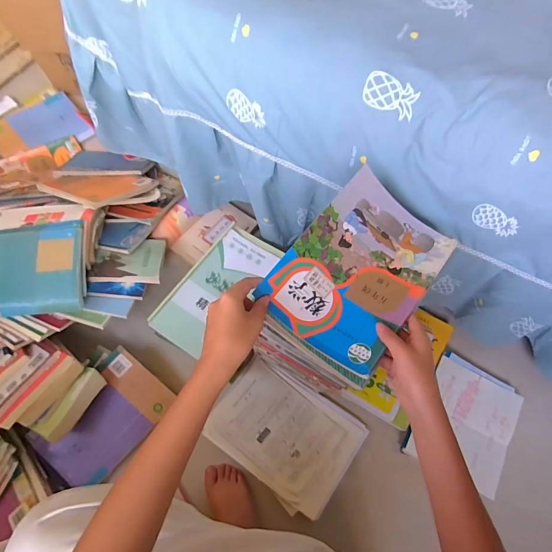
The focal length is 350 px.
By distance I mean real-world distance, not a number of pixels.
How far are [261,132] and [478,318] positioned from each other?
1.928ft

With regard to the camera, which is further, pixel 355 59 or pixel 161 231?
pixel 161 231

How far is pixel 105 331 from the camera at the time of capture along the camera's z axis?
0.884 m

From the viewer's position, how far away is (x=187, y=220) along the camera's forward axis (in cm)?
99.7

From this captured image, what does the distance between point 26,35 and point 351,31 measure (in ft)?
3.807

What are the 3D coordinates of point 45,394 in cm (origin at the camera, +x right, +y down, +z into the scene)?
(-45.7, 24.4, 73.5)

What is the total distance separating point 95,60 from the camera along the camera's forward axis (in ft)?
2.637

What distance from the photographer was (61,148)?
3.812 feet

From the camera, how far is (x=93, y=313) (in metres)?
0.786

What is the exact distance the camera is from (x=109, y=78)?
2.730ft

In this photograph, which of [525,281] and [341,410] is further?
[341,410]

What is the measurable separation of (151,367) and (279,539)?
0.573 metres

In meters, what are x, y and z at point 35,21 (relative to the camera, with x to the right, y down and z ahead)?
(-0.707, -0.750, 1.202)

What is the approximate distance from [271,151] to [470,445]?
748 millimetres

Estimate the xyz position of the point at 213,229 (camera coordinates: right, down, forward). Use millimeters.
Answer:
(-163, -119, 1001)

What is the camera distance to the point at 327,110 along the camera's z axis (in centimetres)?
53.3

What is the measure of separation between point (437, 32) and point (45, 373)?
91.7 centimetres

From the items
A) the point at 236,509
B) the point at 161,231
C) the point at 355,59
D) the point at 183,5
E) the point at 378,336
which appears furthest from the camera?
the point at 161,231

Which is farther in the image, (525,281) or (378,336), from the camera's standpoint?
(525,281)

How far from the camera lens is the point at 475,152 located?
479 mm

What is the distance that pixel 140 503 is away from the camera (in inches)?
11.41

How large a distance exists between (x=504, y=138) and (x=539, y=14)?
0.874 feet

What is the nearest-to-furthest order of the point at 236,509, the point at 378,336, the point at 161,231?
1. the point at 378,336
2. the point at 236,509
3. the point at 161,231
